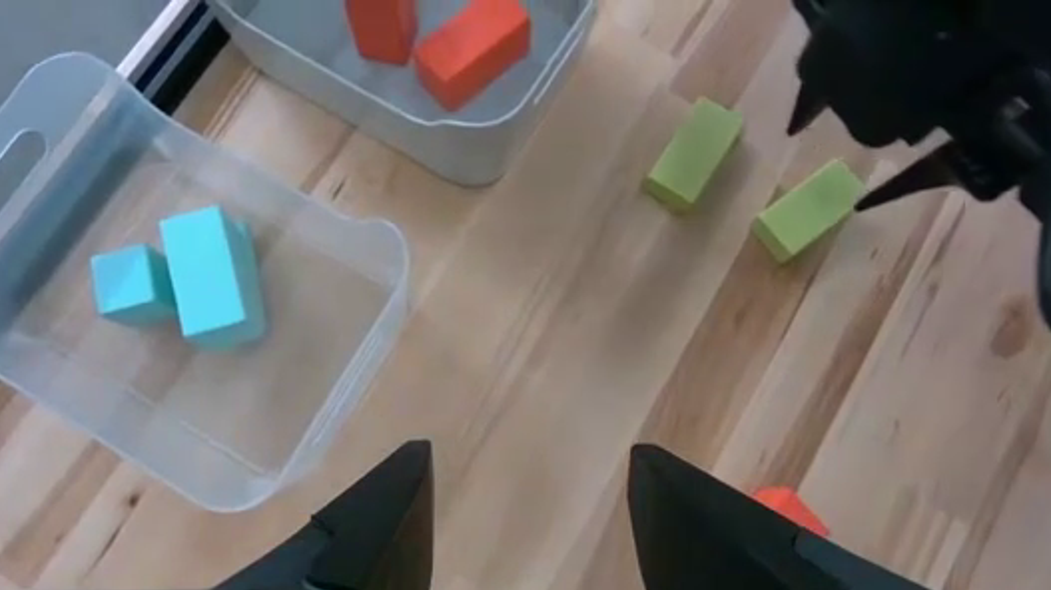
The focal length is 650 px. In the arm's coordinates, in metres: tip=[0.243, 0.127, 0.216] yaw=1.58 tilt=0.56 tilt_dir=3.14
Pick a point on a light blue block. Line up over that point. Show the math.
Light blue block: at (210, 250)
Spot straight below the gripper: (509, 493)
Offset right in the image ≈ -0.140 m
Offset up in the image ≈ 0.109 m
Image right, in the arm's axes = (cos(yaw), sin(yaw)) = (cos(1.58), sin(1.58)) = (-0.009, 1.000)
Image up, in the arm's axes = (-sin(yaw), cos(yaw)) = (-1.000, -0.009)
Move = offset right × image right + offset up × image up = -0.140 × (-0.009, 1.000) + 0.109 × (-1.000, -0.009) = (-0.108, -0.141) m
New position = tip + move = (0.243, 0.127) + (-0.108, -0.141) = (0.135, -0.014) m
Distance to move = √((-0.108)² + (-0.141)²) = 0.178 m
Lined up to begin with (within 0.02 m)? 0.178 ≥ 0.02, so no
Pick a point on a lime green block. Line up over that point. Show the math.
Lime green block: at (706, 138)
Spot straight below the gripper: (509, 493)
Offset right in the image ≈ 0.109 m
Offset up in the image ≈ 0.191 m
Image right, in the arm's axes = (cos(yaw), sin(yaw)) = (cos(1.58), sin(1.58)) = (-0.009, 1.000)
Image up, in the arm's axes = (-sin(yaw), cos(yaw)) = (-1.000, -0.009)
Move = offset right × image right + offset up × image up = 0.109 × (-0.009, 1.000) + 0.191 × (-1.000, -0.009) = (-0.192, 0.107) m
New position = tip + move = (0.243, 0.127) + (-0.192, 0.107) = (0.051, 0.234) m
Distance to move = √((-0.192)² + 0.107²) = 0.220 m
Lined up to begin with (within 0.02 m)? 0.220 ≥ 0.02, so no
